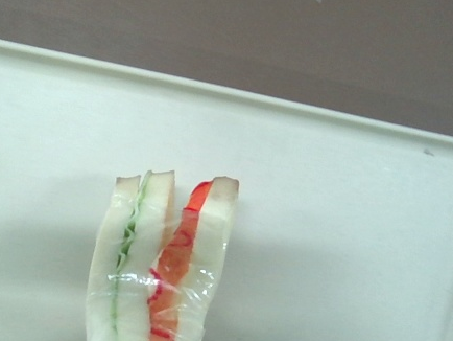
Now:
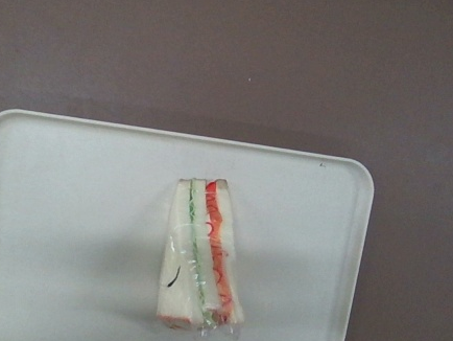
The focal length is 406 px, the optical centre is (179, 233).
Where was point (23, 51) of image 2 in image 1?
out of view
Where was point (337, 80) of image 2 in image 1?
out of view
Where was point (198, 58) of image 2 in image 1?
out of view
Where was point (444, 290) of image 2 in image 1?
out of view
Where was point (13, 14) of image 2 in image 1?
out of view
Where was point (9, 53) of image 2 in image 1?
out of view
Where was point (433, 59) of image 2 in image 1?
out of view
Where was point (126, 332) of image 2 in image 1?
out of view
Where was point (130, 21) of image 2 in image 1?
out of view
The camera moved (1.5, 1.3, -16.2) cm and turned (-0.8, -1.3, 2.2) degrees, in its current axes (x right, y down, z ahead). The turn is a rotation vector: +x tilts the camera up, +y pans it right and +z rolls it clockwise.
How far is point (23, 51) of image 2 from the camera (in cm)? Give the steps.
Match in image 1: out of view, so can't triangulate
Depth ~ 35.1 cm
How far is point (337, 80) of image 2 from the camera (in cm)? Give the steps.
Match in image 1: out of view, so can't triangulate
Depth ~ 39.0 cm
